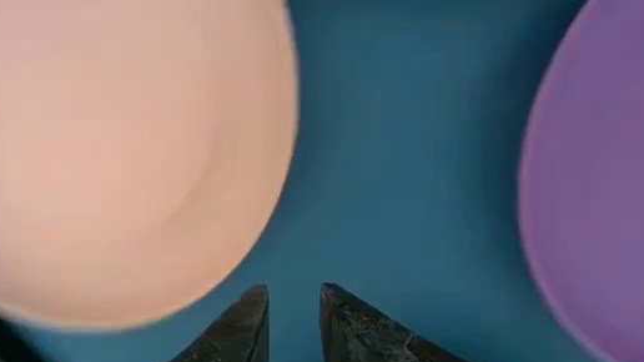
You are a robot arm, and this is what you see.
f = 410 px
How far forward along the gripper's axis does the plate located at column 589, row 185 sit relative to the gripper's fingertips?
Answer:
Around 64 mm
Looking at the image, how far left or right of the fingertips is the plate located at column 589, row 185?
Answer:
Right: 123 mm
